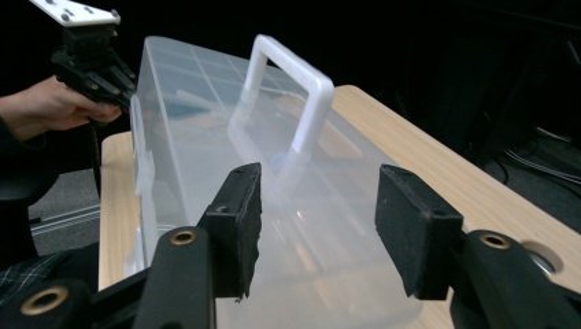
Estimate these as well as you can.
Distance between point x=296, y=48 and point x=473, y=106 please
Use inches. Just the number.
32.4
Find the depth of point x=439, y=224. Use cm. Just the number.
7.0
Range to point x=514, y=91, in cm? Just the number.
116.4
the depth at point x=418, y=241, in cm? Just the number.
7.5
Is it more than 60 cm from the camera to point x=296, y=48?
yes
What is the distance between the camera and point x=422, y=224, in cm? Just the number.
7.3
